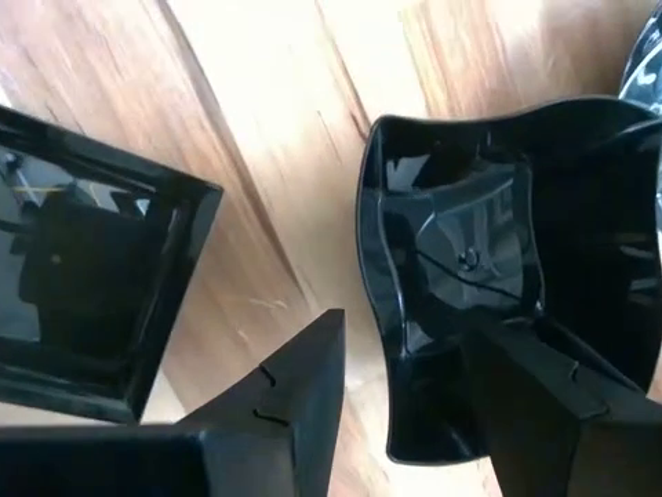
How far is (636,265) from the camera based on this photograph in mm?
106

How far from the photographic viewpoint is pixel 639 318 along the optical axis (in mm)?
107

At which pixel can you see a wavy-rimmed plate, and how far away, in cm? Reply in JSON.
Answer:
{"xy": [524, 249], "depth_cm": 11.6}

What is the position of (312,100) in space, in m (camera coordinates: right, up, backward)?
(-0.005, 0.040, -0.122)

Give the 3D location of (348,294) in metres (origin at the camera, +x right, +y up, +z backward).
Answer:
(0.005, -0.014, -0.133)

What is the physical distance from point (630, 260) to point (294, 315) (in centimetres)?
9.1

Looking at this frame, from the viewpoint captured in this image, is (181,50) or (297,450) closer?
(297,450)

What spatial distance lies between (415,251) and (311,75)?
2.16 inches

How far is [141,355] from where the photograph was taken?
0.368ft

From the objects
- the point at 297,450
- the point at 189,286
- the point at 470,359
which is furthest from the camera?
the point at 189,286

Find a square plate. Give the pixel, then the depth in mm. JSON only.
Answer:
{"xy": [42, 289], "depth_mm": 110}

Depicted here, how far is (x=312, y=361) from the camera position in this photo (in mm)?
77

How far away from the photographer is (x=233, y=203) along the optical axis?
121mm

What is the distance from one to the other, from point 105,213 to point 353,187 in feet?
0.21

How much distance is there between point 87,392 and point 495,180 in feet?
0.37

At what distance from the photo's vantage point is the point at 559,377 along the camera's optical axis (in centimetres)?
6.7

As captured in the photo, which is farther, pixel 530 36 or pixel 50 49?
pixel 530 36

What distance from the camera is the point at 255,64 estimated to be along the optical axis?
117mm

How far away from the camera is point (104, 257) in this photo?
112mm
